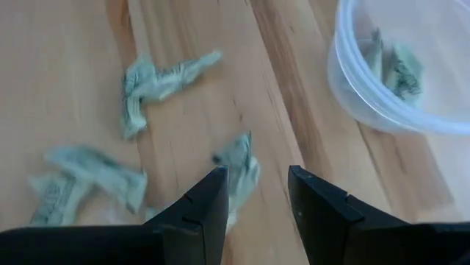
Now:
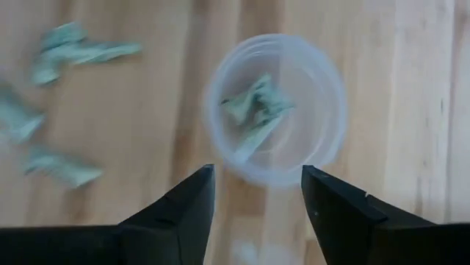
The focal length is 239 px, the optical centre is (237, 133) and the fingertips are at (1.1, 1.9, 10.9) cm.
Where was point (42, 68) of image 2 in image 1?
[129, 117]
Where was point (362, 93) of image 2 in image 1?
out of view
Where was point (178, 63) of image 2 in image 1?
[264, 55]
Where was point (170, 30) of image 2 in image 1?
[240, 25]
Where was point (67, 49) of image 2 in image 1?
[148, 84]
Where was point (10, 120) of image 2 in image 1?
[115, 187]
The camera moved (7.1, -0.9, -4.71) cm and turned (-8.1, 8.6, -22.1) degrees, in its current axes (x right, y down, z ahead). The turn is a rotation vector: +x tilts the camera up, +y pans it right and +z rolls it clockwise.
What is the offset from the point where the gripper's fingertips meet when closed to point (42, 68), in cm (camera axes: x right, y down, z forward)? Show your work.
Match in image 1: (129, 117)
Lens distortion: small
Corrected for the turn = (129, 117) rotated by (8.1, -8.6, 22.1) degrees = (102, 29)
Disparity in x = 102 - 42 = 60 px
Pixels from centre = 102 - 237 = -135 px
Depth = (focal length × move right - pixels from centre × move ahead) / disparity = (239 × 7.1 - (-135) × (-4.71)) / 60 = (1696.9 - 635.85) / 60 = 1061.05 / 60 = 17.7 cm
Right of the camera ≈ -14.7 cm
Down from the camera ≈ -4.8 cm
From the fingertips = (right, down, depth) - fingertips = (-14.7, -4.8, 17.7) - (1.1, 1.9, 10.9) = (-15.8, -6.7, 6.8) cm
Between the fingers? no
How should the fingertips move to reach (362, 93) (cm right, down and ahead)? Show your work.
Match in image 1: out of view, so can't triangulate
Depth by eye ≈ 25.4 cm
Right of the camera = (x - centre x) × depth / focal length = (362 - 237) × 25.4 / 239 = 13.3 cm
Down from the camera = (y - centre y) × depth / focal length = (93 - 133) × 25.4 / 239 = -4.3 cm
From the fingertips = (right, down, depth) - fingertips = (13.3, -4.3, 25.4) - (1.1, 1.9, 10.9) = (12.2, -6.2, 14.5) cm
Between the fingers? no
